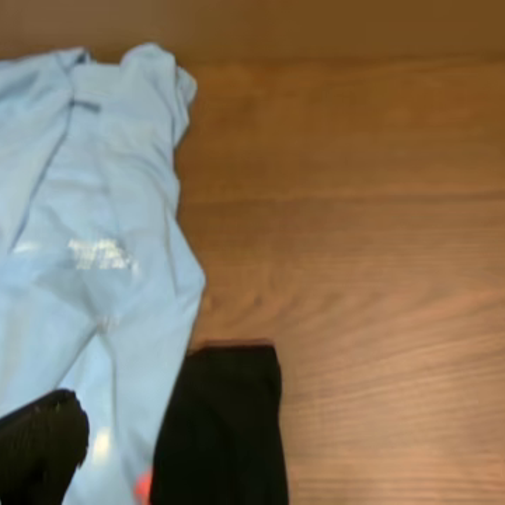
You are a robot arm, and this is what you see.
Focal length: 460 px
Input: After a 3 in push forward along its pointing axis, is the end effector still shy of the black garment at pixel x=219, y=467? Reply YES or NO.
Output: YES
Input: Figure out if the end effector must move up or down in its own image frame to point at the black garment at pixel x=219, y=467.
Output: down
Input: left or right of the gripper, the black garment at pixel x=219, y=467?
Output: left
